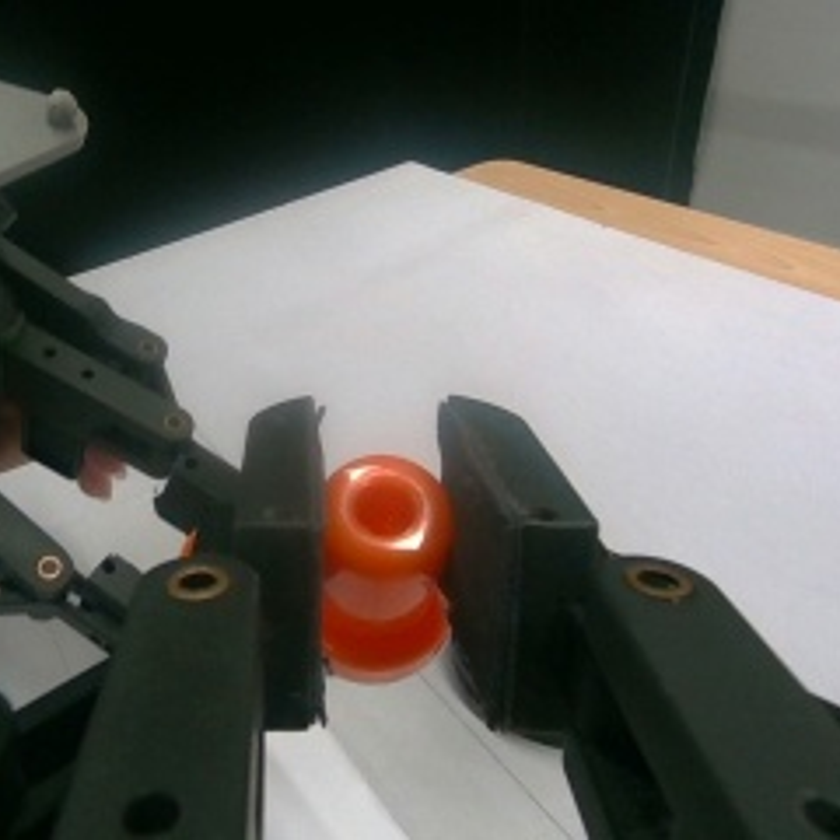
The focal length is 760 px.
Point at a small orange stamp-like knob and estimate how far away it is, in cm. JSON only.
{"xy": [390, 519], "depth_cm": 9.4}
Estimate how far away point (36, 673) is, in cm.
25.2
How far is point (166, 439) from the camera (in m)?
0.17
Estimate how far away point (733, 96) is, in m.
1.46
